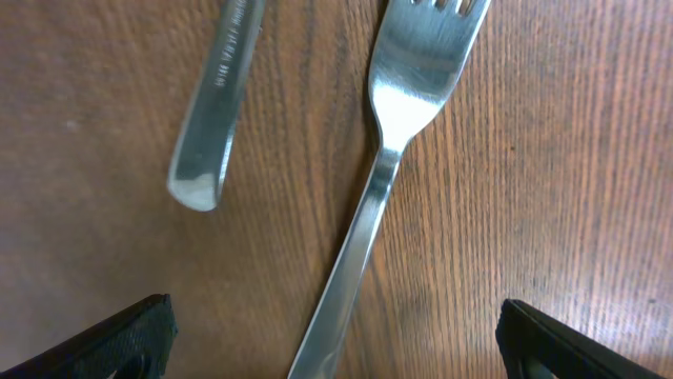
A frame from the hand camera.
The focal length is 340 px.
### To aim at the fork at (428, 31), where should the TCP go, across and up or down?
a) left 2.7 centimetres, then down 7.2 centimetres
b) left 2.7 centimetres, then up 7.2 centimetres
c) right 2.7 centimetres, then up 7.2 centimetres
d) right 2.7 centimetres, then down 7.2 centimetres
c

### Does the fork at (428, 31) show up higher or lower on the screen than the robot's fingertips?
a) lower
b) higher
b

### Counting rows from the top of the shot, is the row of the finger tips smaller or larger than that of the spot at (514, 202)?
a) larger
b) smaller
a

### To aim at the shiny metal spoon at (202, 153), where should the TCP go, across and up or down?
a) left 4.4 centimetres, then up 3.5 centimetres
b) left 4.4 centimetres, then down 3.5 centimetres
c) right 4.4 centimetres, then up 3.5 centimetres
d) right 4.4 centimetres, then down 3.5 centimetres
a

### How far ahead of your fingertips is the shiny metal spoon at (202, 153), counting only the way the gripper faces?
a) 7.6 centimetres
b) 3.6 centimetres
b

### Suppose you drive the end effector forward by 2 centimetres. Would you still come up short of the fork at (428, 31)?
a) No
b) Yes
b

